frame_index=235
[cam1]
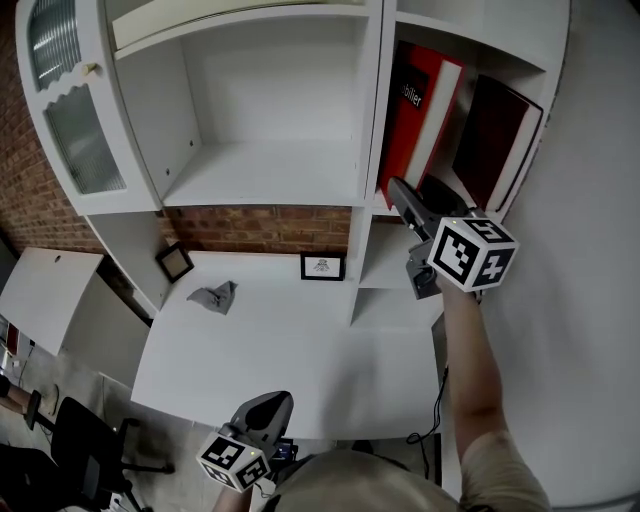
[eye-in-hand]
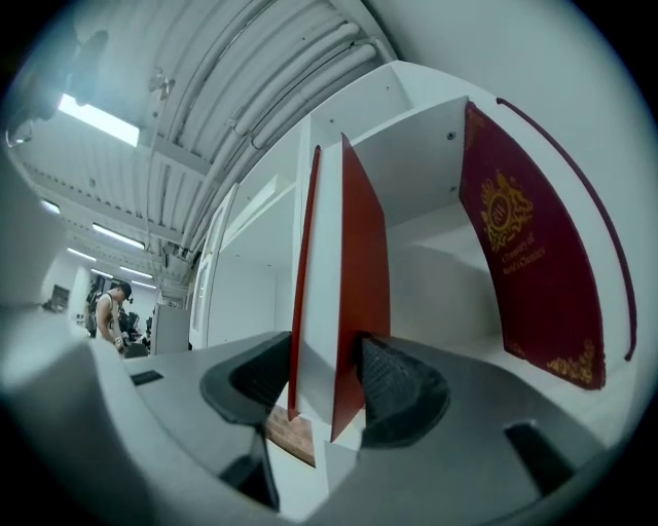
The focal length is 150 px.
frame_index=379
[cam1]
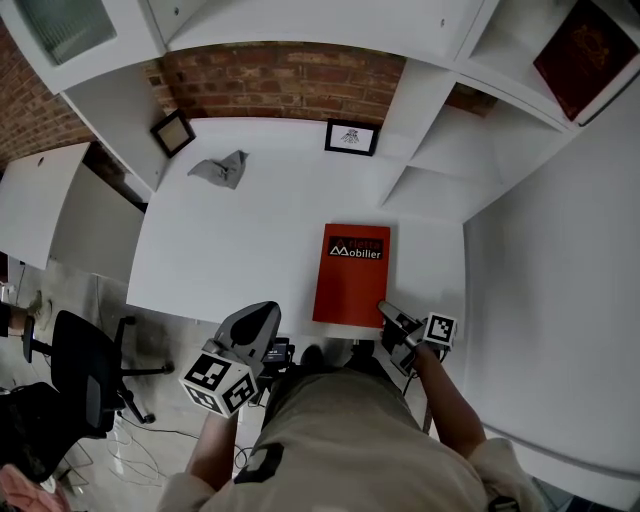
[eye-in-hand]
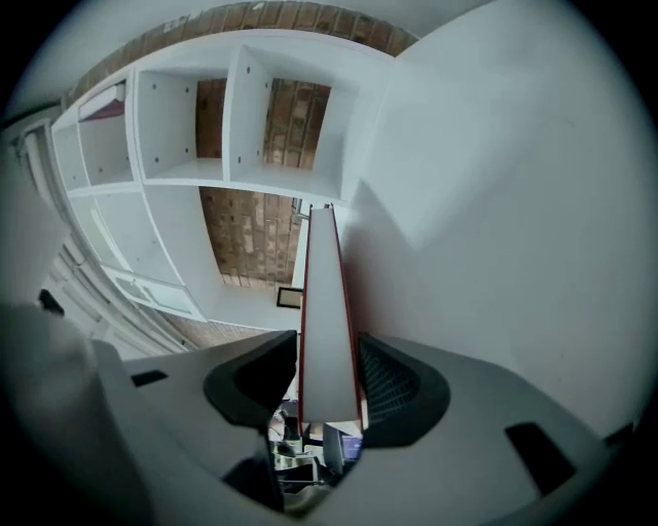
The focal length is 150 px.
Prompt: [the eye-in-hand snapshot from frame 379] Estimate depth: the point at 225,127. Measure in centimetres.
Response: About 19.7 cm.

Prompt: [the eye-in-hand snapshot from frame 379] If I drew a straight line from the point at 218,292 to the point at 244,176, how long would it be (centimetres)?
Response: About 76.3 cm.

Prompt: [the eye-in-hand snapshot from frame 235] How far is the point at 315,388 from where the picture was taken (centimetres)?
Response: About 8.0 cm.

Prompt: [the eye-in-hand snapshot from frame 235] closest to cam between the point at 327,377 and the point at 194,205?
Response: The point at 327,377.

